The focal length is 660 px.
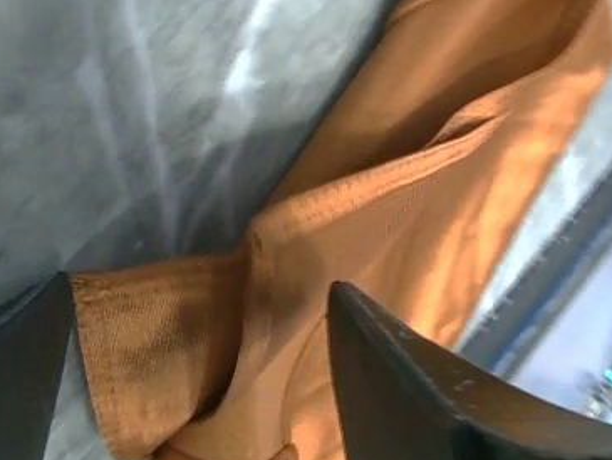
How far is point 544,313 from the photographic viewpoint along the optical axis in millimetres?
487

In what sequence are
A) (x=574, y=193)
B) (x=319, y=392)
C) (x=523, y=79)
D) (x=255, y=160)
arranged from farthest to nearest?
(x=574, y=193) > (x=319, y=392) > (x=523, y=79) > (x=255, y=160)

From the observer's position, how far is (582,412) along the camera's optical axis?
91.1 cm

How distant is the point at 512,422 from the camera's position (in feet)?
0.254

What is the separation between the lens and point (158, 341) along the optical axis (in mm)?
158

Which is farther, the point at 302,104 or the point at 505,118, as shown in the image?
the point at 505,118

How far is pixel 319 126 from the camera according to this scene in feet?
0.635

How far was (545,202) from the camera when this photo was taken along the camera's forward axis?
39.7 centimetres

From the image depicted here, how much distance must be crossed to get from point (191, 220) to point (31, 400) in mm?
70

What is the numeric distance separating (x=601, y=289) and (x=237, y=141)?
551 millimetres

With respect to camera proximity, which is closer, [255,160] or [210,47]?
[210,47]

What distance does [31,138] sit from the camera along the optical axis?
125 mm

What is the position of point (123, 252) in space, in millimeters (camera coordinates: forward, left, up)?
(158, 45, -6)

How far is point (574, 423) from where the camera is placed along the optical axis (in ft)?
0.259

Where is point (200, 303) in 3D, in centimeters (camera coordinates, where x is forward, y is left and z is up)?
(16.1, 2.6, -1.8)

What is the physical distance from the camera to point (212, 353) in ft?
0.557

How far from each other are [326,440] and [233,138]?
0.149 m

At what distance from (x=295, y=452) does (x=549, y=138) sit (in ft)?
0.588

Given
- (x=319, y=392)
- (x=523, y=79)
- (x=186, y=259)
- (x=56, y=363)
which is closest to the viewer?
(x=56, y=363)

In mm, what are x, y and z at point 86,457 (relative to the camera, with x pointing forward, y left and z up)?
(182, 63, -65)

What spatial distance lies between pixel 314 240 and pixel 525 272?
29.7 cm

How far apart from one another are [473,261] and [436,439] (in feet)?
0.785

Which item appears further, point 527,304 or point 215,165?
point 527,304
